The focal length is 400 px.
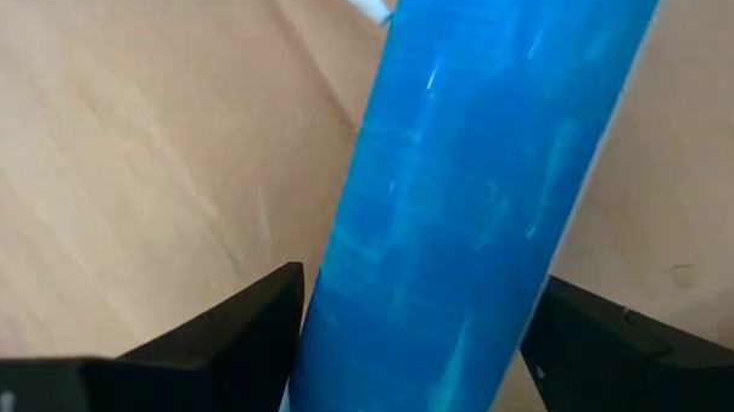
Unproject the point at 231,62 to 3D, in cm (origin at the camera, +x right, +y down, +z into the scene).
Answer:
(-3.7, -4.0, 10.9)

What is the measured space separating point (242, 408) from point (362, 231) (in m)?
0.038

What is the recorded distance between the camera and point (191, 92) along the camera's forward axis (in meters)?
0.111

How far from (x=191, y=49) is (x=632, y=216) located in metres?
0.136

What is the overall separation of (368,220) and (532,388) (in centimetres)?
9.2

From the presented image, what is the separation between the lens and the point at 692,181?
0.375ft

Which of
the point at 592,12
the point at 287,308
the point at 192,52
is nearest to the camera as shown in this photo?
the point at 592,12

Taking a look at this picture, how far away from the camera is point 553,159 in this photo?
72 mm

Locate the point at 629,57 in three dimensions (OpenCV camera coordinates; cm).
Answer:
(5.0, -2.8, 7.4)

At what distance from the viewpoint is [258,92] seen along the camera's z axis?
0.363 ft

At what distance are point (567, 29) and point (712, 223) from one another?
0.093m

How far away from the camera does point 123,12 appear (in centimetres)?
10.7

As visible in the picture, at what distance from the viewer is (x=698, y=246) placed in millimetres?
118

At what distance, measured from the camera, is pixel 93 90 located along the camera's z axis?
111 mm

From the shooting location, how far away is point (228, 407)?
62mm

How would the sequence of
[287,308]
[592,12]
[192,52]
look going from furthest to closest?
1. [192,52]
2. [287,308]
3. [592,12]

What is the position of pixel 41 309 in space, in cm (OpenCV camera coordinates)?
(-10.3, 3.3, 12.4)

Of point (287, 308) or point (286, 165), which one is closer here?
point (287, 308)

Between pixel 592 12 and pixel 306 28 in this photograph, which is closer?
pixel 592 12

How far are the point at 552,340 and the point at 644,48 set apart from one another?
8.5 cm

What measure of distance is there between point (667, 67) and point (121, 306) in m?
0.176

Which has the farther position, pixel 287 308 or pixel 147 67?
pixel 147 67

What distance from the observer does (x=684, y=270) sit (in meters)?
0.119
